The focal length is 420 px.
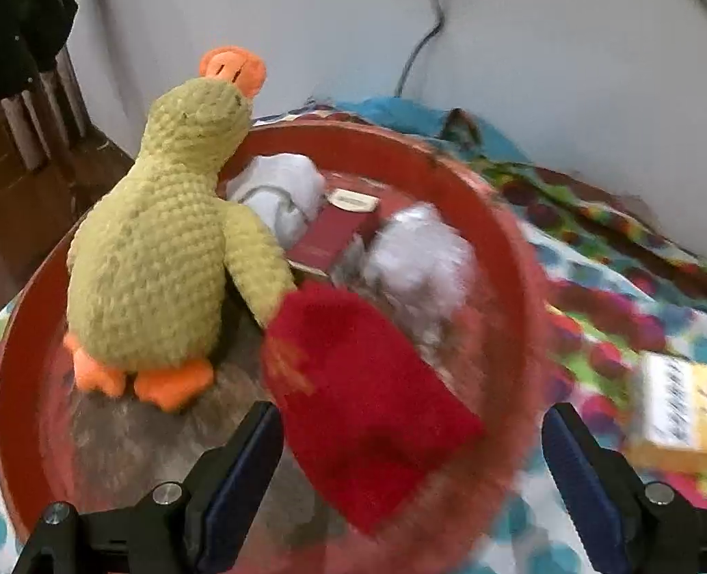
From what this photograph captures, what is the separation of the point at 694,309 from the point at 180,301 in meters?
0.302

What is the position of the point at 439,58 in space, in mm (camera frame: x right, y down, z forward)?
(71, -205, 331)

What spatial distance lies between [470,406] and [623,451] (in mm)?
83

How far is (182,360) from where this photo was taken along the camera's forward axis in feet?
0.639

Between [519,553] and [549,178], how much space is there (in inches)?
10.22

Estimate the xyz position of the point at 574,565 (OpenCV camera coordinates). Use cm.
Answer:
(9.2, 12.2, 13.5)

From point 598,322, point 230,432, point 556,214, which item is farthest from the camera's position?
point 556,214

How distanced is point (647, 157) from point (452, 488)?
263mm

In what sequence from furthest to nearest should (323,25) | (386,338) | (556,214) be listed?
1. (323,25)
2. (556,214)
3. (386,338)

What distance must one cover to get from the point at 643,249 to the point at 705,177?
7.4cm

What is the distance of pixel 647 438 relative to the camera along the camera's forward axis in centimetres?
14.2

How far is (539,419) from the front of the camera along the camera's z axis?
13.9 centimetres

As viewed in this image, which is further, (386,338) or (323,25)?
(323,25)

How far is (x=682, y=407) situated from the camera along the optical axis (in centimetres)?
14.6

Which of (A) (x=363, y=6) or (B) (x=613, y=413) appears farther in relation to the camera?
(A) (x=363, y=6)

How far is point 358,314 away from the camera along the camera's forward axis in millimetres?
163

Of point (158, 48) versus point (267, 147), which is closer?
point (267, 147)

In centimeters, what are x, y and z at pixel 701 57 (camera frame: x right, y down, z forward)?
(21.3, -15.2, 16.8)

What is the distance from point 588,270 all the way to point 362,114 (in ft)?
0.879

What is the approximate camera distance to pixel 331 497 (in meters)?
0.147

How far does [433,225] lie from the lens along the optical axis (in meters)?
0.187

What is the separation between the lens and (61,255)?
0.255 metres

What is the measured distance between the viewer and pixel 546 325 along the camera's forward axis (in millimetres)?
163
